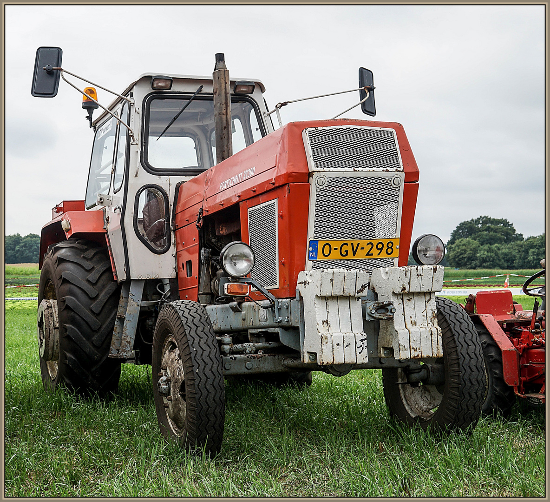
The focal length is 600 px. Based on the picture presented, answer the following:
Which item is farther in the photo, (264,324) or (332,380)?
(332,380)

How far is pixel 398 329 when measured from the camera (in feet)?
11.5

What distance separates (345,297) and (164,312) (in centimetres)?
129

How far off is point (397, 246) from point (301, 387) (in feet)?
8.60

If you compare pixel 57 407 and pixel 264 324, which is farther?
pixel 57 407

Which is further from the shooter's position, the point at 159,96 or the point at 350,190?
the point at 159,96

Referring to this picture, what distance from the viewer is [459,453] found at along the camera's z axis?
11.6ft

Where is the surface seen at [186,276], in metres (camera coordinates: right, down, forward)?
(-0.74, 0.21, 5.01)

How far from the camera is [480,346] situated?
3938mm

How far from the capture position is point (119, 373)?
5.49 metres

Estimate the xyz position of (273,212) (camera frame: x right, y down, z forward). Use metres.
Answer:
(-0.01, -0.24, 3.80)

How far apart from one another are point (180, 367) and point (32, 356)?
5307 mm

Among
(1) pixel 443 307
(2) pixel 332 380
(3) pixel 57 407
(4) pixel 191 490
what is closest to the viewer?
(4) pixel 191 490

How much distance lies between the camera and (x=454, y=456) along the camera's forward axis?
352 centimetres

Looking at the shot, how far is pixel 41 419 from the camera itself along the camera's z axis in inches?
186

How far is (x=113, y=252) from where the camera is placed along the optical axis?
210 inches

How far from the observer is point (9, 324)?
13.3 m

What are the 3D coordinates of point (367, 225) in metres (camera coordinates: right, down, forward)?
(0.58, -0.16, 3.78)

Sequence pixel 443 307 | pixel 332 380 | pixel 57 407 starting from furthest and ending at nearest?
1. pixel 332 380
2. pixel 57 407
3. pixel 443 307

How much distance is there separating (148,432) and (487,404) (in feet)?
8.22

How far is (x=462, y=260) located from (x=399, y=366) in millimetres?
26853

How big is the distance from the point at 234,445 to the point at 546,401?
1.94 m

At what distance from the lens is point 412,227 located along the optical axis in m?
3.96
